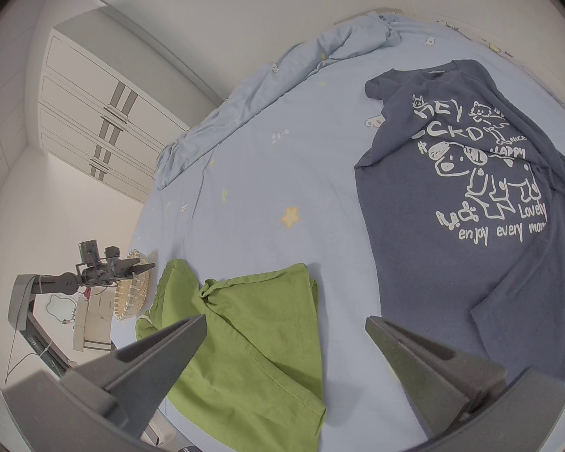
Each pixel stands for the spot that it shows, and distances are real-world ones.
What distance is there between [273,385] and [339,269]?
15.9 centimetres

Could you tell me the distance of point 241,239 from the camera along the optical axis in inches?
12.67

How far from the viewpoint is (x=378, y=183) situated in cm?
21.6

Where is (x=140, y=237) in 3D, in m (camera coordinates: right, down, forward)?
(-0.815, 0.058, 0.845)

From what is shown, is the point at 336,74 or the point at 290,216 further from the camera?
the point at 336,74

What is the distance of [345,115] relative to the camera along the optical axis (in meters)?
0.308

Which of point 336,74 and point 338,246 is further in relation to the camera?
point 336,74

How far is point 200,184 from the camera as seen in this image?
55.2 cm

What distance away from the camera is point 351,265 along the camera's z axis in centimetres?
19.5

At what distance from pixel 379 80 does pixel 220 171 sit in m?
0.468

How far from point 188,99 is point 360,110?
4.889 ft

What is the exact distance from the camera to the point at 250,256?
0.291 metres

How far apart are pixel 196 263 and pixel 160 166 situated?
96.7 cm

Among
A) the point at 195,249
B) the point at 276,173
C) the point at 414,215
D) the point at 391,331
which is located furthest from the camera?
the point at 195,249

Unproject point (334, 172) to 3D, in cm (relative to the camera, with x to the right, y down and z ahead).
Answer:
(8.2, -8.5, 26.9)

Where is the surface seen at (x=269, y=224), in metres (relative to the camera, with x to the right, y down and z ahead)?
(-0.021, -0.003, 0.297)

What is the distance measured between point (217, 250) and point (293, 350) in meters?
0.244

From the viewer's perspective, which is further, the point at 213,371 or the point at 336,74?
the point at 336,74

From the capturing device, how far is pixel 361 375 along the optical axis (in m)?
0.136

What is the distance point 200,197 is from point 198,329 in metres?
0.499

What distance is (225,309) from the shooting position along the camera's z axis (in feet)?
0.856

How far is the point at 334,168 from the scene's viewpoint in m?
0.271

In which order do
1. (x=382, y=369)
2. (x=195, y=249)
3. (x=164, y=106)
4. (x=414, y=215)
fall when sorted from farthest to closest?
(x=164, y=106), (x=195, y=249), (x=414, y=215), (x=382, y=369)
